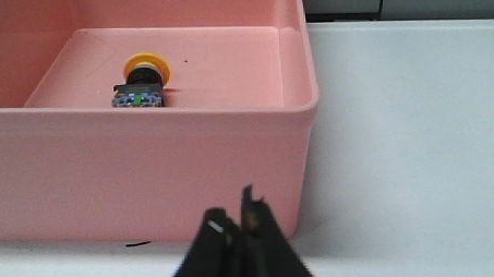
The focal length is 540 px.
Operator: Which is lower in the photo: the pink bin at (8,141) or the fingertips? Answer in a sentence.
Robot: The fingertips are lower in the photo.
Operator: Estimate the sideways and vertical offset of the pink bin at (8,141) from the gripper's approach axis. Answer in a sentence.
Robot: It's 11.7 centimeters left and 4.5 centimeters down in the gripper's frame.
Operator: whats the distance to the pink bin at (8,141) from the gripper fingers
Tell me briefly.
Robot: It's 19.7 centimeters.
